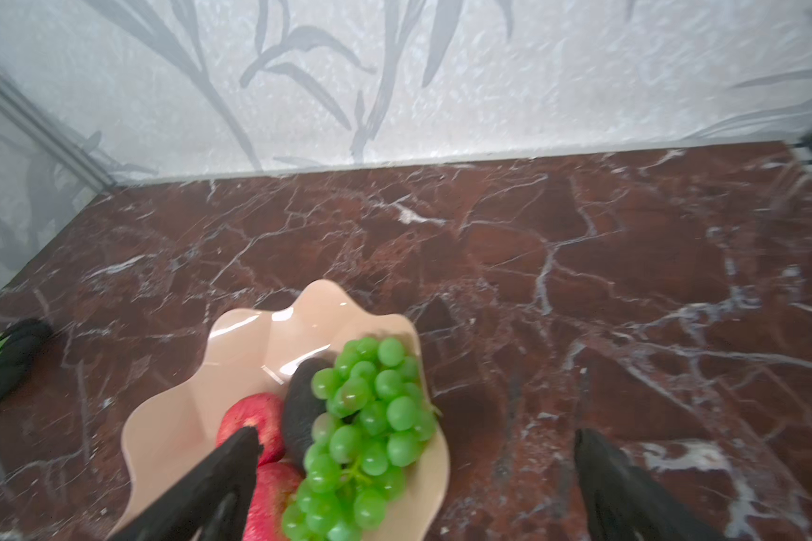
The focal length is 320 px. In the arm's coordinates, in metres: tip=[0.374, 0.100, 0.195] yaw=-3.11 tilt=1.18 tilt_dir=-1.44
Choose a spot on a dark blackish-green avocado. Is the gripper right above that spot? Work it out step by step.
Dark blackish-green avocado: at (302, 404)
Where the gripper would land: (463, 504)
Error right in the image ≈ -0.111 m
Error up in the image ≈ 0.057 m
Image right, in the arm's axes = (cos(yaw), sin(yaw)) = (cos(-3.11), sin(-3.11)) = (-1.000, -0.032)
Image up, in the arm's axes = (-sin(yaw), cos(yaw)) = (0.032, -1.000)
Move = error right · image right + error up · image up = -0.111 · (-1.000, -0.032) + 0.057 · (0.032, -1.000) = (0.113, -0.053) m
Goal = tip + move = (0.374, 0.100) + (0.113, -0.053) = (0.487, 0.047) m
Length of the move = √(0.113² + (-0.053)²) = 0.125 m
Lined up (within 0.02 m)? 0.125 ≥ 0.02, so no
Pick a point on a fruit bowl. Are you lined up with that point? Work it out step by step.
Fruit bowl: at (258, 343)
Where the gripper would land: (463, 504)
Error right in the image ≈ -0.178 m
Error up in the image ≈ 0.118 m
Image right, in the arm's axes = (cos(yaw), sin(yaw)) = (cos(-3.11), sin(-3.11)) = (-1.000, -0.032)
Image up, in the arm's axes = (-sin(yaw), cos(yaw)) = (0.032, -1.000)
Move = error right · image right + error up · image up = -0.178 · (-1.000, -0.032) + 0.118 · (0.032, -1.000) = (0.182, -0.112) m
Goal = tip + move = (0.374, 0.100) + (0.182, -0.112) = (0.556, -0.012) m
Length of the move = √(0.182² + (-0.112)²) = 0.214 m
Lined up (within 0.02 m)? 0.214 ≥ 0.02, so no
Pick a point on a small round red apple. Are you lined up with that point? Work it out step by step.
Small round red apple: at (255, 412)
Where the gripper would land: (463, 504)
Error right in the image ≈ -0.153 m
Error up in the image ≈ 0.055 m
Image right, in the arm's axes = (cos(yaw), sin(yaw)) = (cos(-3.11), sin(-3.11)) = (-1.000, -0.032)
Image up, in the arm's axes = (-sin(yaw), cos(yaw)) = (0.032, -1.000)
Move = error right · image right + error up · image up = -0.153 · (-1.000, -0.032) + 0.055 · (0.032, -1.000) = (0.155, -0.050) m
Goal = tip + move = (0.374, 0.100) + (0.155, -0.050) = (0.529, 0.050) m
Length of the move = √(0.155² + (-0.050)²) = 0.163 m
Lined up (within 0.02 m)? 0.163 ≥ 0.02, so no
